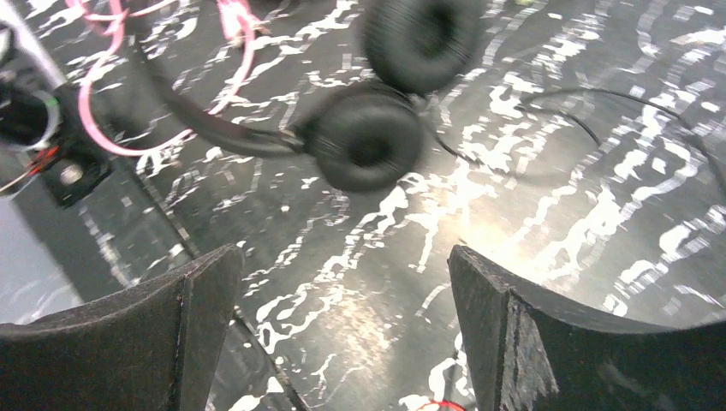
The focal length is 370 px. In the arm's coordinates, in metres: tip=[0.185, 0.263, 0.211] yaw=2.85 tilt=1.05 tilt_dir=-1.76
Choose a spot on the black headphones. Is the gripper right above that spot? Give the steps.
Black headphones: pixel (361, 133)
Going straight down, the gripper lands at: (387, 264)
Gap right in the image ≈ 0.000 m
Gap up in the image ≈ 0.071 m
Image right, in the arm's axes = (cos(yaw), sin(yaw)) = (cos(2.85), sin(2.85)) = (-0.958, 0.287)
Image up, in the arm's axes = (-sin(yaw), cos(yaw)) = (-0.287, -0.958)
Move = gap right * image right + gap up * image up = 0.000 * (-0.958, 0.287) + 0.071 * (-0.287, -0.958) = (-0.020, -0.068) m
Target = tip + move = (0.185, 0.263) + (-0.020, -0.068) = (0.165, 0.195) m
Length of the move = sqrt((-0.020)^2 + (-0.068)^2) = 0.071 m
Lined up (within 0.02 m)? 0.071 >= 0.02, so no
